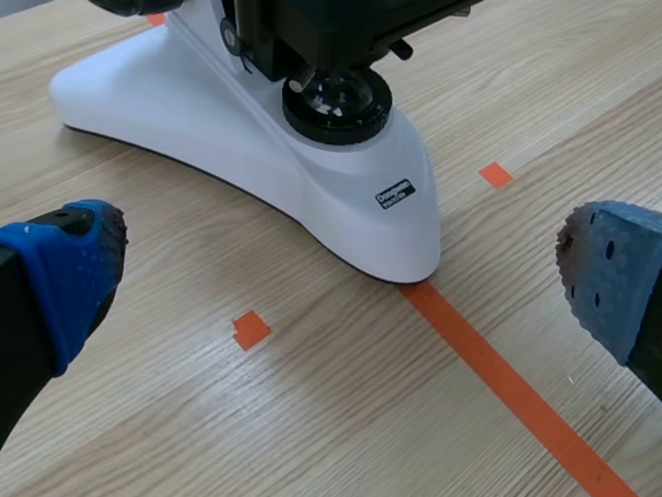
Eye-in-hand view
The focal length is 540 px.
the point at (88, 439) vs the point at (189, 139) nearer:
The point at (88, 439)
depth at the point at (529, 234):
37.6 centimeters
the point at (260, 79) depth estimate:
32.0 centimeters
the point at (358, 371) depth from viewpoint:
31.1 centimeters
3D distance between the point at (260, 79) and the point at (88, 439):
22.3 centimeters
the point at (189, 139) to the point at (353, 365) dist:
17.3 centimeters
